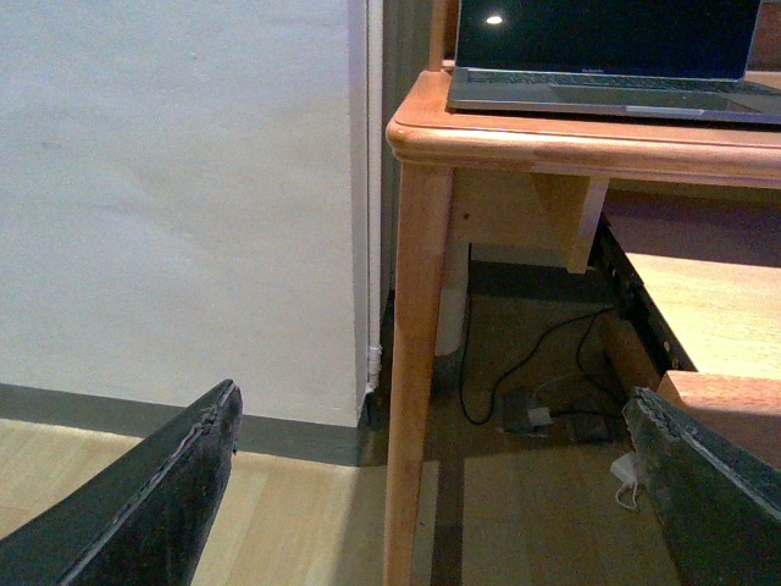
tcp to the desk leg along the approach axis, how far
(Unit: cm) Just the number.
27.4
